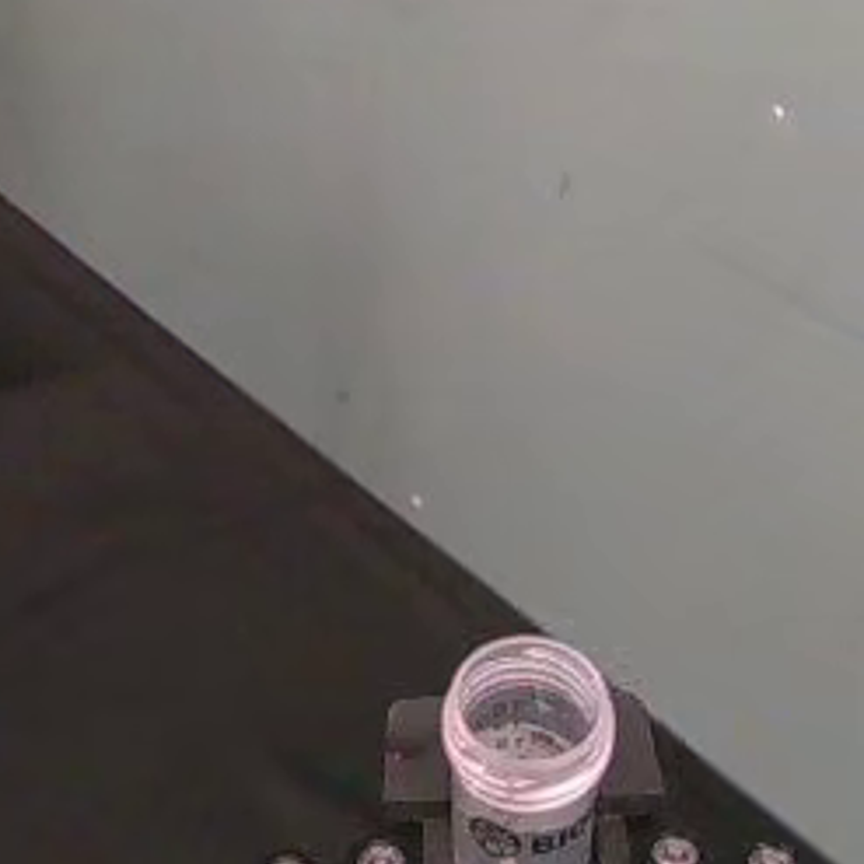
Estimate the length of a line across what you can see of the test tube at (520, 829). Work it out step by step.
Physical size ~ 1.4 cm
Edges: (452, 829), (589, 829)
Size in the image = 589 - 452 = 137 px
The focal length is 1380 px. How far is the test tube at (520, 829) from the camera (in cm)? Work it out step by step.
Depth = focal length * physical size / size in the image = 1380 * 1.4 / 137 = 14.1 cm
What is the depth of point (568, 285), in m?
0.805
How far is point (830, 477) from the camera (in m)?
0.729
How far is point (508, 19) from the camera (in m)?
0.791
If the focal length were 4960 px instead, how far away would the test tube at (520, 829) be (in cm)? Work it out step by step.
Depth = focal length * physical size / size in the image = 4960 * 1.4 / 137 = 50.7 cm
